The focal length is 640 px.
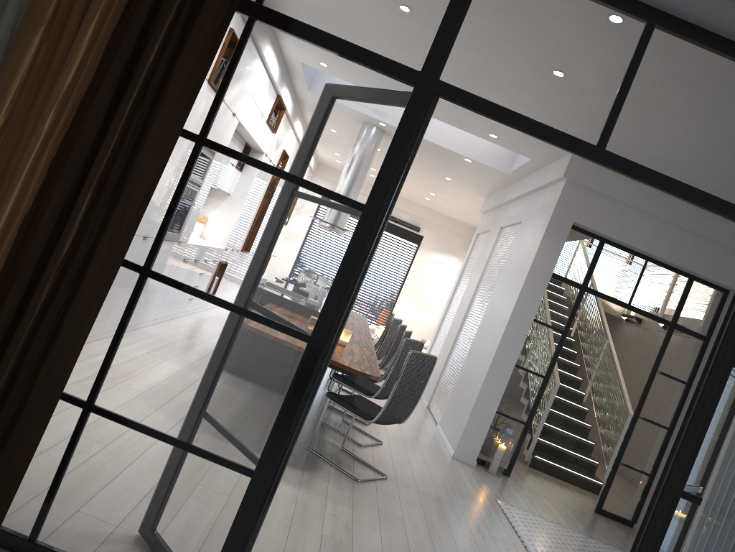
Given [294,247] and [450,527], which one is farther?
[450,527]

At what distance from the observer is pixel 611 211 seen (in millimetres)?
6540

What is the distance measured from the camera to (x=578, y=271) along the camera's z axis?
22.0 feet

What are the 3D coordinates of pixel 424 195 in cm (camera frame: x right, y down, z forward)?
(119, -132, 1330)

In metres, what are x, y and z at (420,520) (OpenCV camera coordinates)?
(0.36, 1.76, 4.30)

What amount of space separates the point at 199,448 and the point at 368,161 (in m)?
1.20

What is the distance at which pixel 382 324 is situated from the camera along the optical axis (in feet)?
49.4

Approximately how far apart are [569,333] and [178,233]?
9.36 m

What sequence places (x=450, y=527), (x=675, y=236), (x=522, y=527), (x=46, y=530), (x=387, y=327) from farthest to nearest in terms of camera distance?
(x=387, y=327) > (x=675, y=236) > (x=522, y=527) > (x=450, y=527) > (x=46, y=530)

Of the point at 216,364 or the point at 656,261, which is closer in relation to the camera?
the point at 216,364

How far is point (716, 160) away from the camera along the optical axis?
234cm

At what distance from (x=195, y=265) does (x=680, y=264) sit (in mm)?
5728

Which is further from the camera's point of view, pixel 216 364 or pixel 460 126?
pixel 460 126

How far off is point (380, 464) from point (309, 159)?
354 centimetres

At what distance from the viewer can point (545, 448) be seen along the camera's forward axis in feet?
26.1

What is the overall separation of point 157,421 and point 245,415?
32 centimetres

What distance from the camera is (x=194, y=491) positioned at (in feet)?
7.50

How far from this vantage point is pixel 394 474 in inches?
200

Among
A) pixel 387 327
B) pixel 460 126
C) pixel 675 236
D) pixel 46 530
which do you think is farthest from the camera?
pixel 387 327

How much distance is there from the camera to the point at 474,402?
6514mm

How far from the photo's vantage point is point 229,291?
2.30 meters

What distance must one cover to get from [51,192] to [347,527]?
2.60 meters

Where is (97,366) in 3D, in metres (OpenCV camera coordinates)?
(-0.97, 0.39, 2.28)
